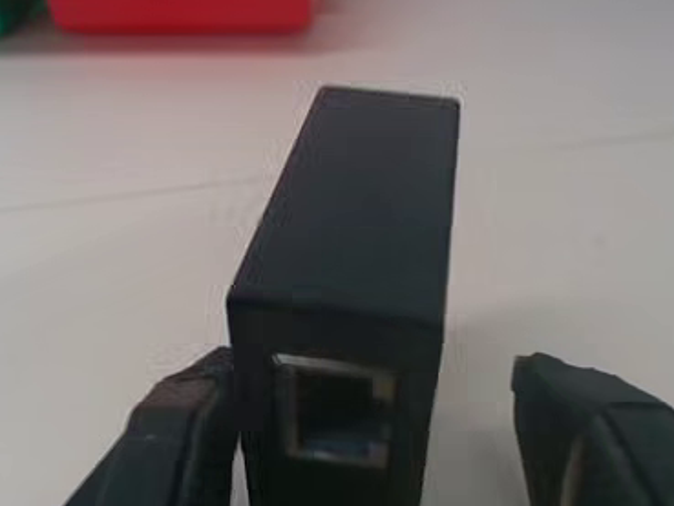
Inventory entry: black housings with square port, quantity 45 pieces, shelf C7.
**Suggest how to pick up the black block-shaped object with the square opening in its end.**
Grip gently by its long sides.

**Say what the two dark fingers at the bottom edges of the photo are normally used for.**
They are normally used to grasp and hold objects.

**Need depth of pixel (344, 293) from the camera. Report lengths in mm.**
Approximately 75 mm.

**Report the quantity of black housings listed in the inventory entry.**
The entry lists 45 pieces.

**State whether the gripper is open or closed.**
It is open.

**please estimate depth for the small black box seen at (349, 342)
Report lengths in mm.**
Approximately 75 mm.

